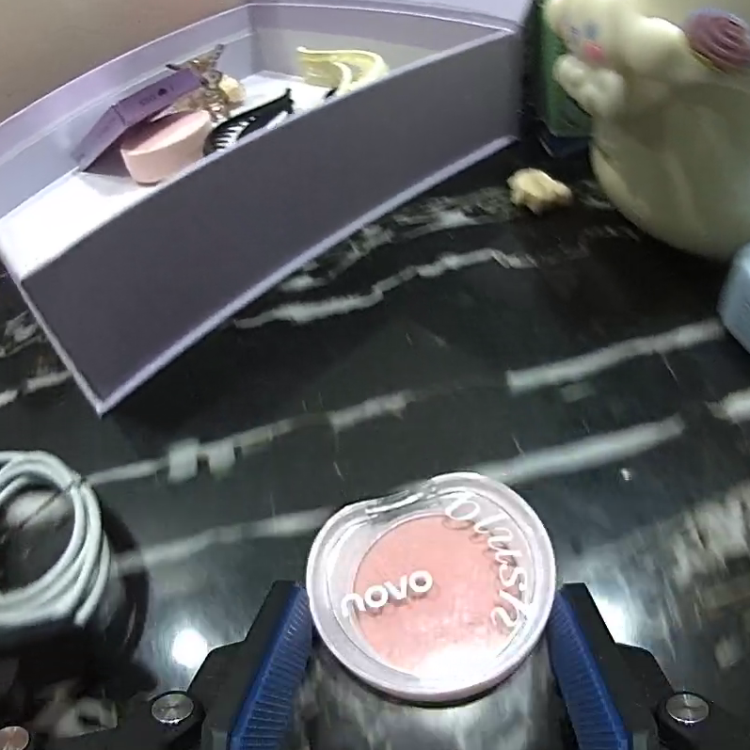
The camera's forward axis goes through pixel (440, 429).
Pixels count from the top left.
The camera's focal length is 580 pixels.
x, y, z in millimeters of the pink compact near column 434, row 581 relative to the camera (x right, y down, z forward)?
(1, 31, 126)
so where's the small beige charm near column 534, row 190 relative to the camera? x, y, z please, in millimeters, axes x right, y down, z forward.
(41, -98, 210)
